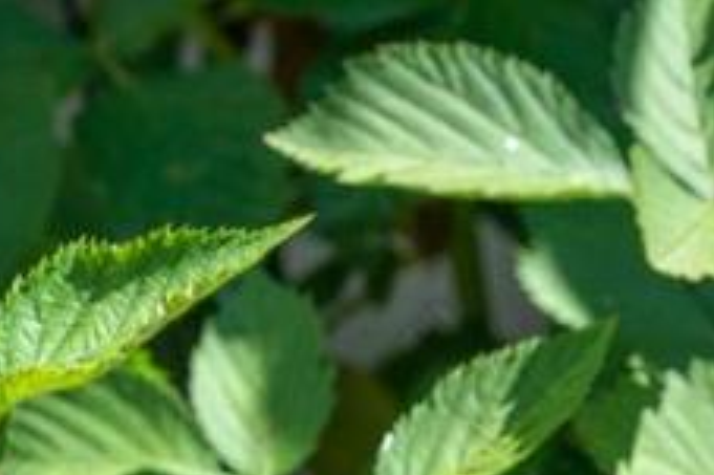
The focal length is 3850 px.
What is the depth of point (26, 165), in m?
0.715
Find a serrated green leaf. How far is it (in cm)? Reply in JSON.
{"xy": [454, 127], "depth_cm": 64.1}
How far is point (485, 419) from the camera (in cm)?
61.3
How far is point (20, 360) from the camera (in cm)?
56.8
